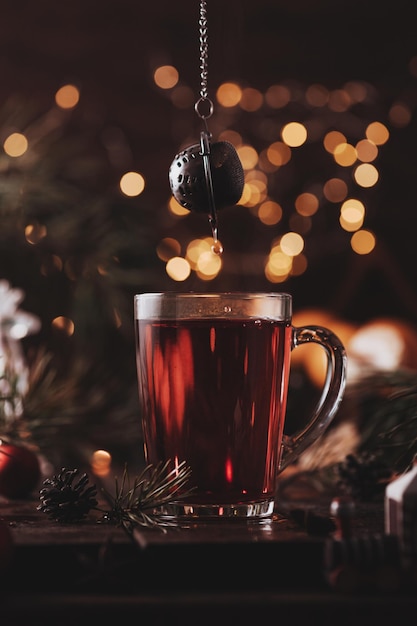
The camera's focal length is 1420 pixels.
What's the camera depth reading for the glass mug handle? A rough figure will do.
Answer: The distance between the lens and the glass mug handle is 72 cm.
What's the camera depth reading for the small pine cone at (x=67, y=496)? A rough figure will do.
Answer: The distance between the lens and the small pine cone at (x=67, y=496) is 68 cm.
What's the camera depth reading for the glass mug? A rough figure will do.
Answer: The distance between the lens and the glass mug is 68 cm.
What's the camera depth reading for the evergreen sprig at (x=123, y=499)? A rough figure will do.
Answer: The distance between the lens and the evergreen sprig at (x=123, y=499) is 68 cm.
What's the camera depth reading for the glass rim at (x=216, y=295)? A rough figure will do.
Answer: The distance between the lens and the glass rim at (x=216, y=295) is 69 cm.
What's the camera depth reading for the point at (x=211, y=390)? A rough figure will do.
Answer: The distance between the lens and the point at (x=211, y=390) is 68 cm.
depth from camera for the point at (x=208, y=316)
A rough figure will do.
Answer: The distance from the camera to the point at (x=208, y=316) is 69 cm.
